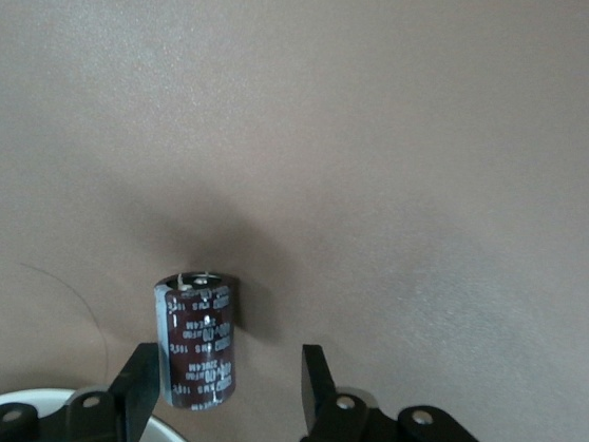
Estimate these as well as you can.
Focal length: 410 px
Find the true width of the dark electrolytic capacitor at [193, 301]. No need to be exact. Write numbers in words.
Three centimetres.

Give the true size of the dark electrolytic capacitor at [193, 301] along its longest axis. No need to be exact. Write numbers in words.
Five centimetres.

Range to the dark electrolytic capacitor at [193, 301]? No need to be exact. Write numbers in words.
Fourteen centimetres.

